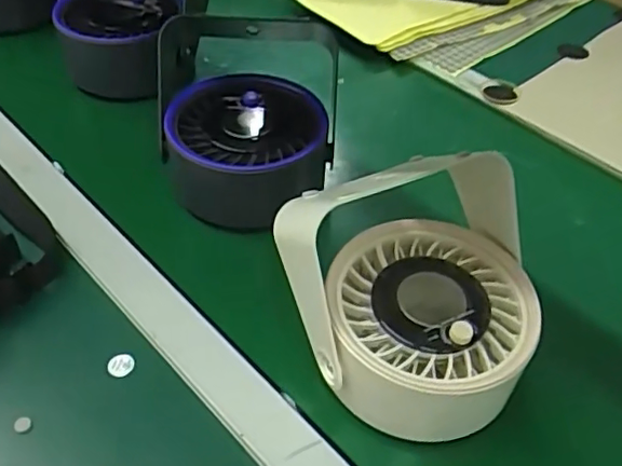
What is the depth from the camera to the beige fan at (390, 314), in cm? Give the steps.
Edge pixels: (379, 171), (466, 436)
Real size across the line of sight ≈ 18.3 cm
Size in the image = √((466 − 379)² + (436 − 171)²) = 279 px
Focal length ≈ 630 px
Depth = focal length × real size / size in the image = 630 × 18.3 / 279 = 41.3 cm
